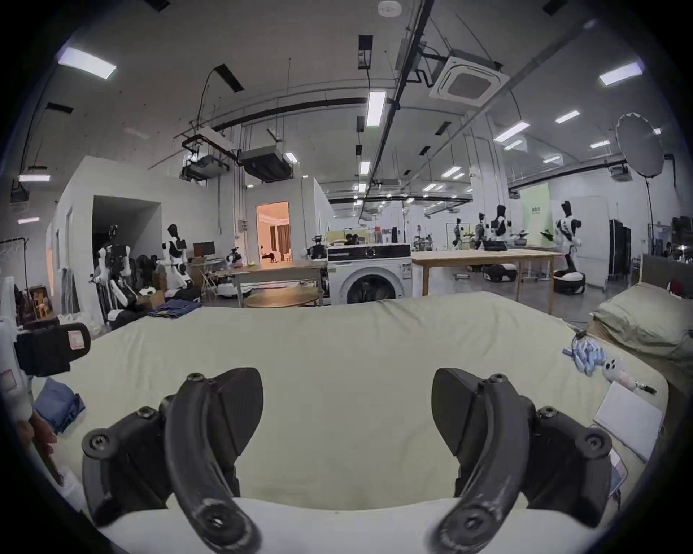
I'd like the distance from the camera to the spot at pixel 180,353. In m, please. Just the number.
Answer:
0.49
Judge whether the spot at pixel 262,253 lies more than 10 meters away from the camera. Answer yes or no.
Answer:
no
Along the viewing direction, how far away is the spot at pixel 284,312 in m? Just the number.
Answer:
0.95
the camera and the spot at pixel 327,385 less than 0.16 meters apart? Answer yes or no.
Answer:
no
